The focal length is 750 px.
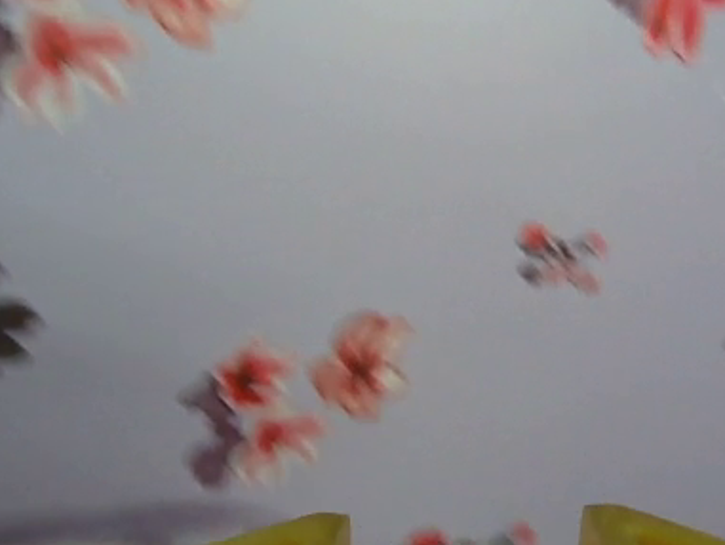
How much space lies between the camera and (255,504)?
0.471 m

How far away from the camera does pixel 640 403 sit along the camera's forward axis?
53.3 cm

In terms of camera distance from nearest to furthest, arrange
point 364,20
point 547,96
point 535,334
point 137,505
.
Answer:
point 364,20, point 547,96, point 137,505, point 535,334

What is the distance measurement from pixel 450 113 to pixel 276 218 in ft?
0.361

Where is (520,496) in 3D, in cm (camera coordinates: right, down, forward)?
(11.5, 16.2, 53.4)

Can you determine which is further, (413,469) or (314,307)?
(413,469)

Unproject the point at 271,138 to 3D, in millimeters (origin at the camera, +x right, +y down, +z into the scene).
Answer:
(-46, -69, 390)

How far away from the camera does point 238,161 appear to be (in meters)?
0.390

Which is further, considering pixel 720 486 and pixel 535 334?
pixel 720 486

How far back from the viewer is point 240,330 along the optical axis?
42.7 centimetres

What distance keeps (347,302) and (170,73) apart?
156mm

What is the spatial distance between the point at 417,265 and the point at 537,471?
196mm

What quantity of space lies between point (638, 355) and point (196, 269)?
0.309 m

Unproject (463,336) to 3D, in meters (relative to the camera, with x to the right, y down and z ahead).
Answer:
(0.064, 0.040, 0.468)

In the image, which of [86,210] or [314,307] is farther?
[314,307]

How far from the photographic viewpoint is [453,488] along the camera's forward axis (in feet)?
1.686

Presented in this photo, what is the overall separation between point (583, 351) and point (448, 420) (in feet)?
0.342

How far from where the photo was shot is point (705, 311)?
51.6 centimetres

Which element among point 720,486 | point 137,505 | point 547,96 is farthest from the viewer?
point 720,486

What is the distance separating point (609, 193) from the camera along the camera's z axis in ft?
1.496

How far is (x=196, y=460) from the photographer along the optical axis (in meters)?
0.449

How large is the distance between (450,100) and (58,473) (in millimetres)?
295

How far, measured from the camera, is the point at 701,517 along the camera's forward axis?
0.603 m
